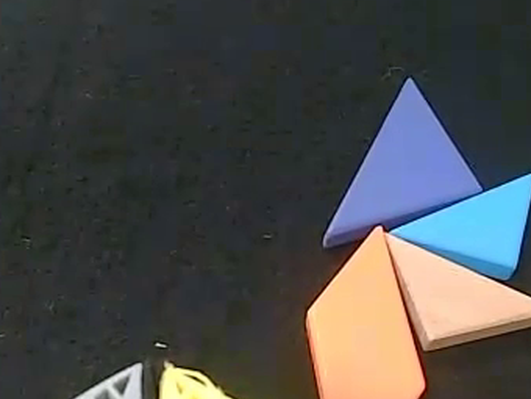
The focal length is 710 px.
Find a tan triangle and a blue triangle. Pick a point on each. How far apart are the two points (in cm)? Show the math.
Tan triangle: at (456, 305), depth ≈ 17.9 cm
Blue triangle: at (477, 232), depth ≈ 18.9 cm
Offset across the image ≈ 2.1 cm
Depth offset = 18.9 - 17.9 = 1.0 cm
Distance = √(offset across the image² + depth offset²) = √(2.1² + 1.0²) = 2.3 cm
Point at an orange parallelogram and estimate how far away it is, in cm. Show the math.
Location: (366, 362)
Edge pixels: (315, 367), (414, 346)
Size in the image = √((414 - 315)² + (367 - 346)²) = 101 px
Actual size ≈ 2.5 cm
Distance = focal length · actual size / size in the image = 710 · 2.5 / 101 = 17.6 cm
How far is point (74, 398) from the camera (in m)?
0.184
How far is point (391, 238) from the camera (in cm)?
19.0
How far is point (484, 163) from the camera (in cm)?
20.9
